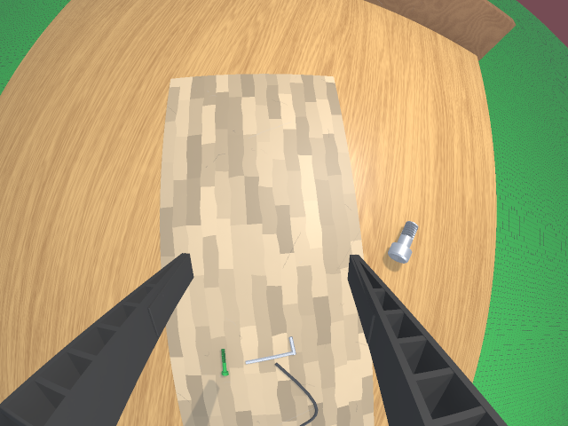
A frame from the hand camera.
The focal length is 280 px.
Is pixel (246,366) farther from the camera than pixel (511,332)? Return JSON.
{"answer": false}

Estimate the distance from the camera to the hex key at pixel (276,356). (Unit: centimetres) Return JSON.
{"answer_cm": 25}

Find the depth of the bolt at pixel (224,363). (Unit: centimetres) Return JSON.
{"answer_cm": 24}

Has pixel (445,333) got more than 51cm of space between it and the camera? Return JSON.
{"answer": false}

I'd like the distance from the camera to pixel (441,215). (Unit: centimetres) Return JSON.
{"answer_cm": 31}

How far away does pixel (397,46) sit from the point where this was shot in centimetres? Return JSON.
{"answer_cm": 37}

